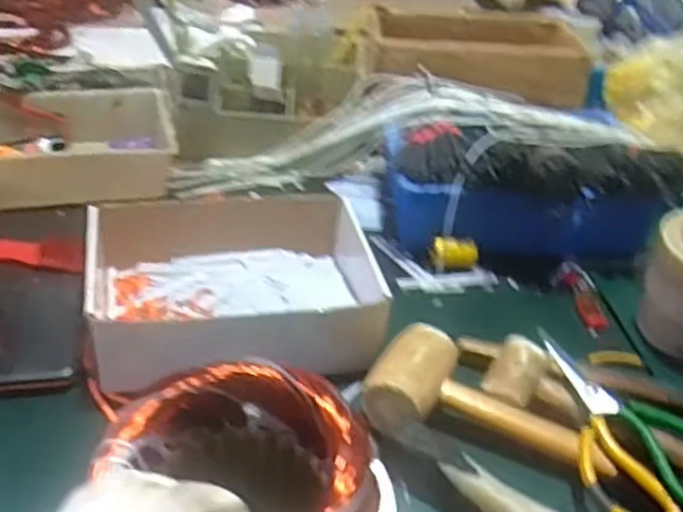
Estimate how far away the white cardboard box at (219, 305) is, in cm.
66.8
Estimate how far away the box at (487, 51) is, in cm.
97.0
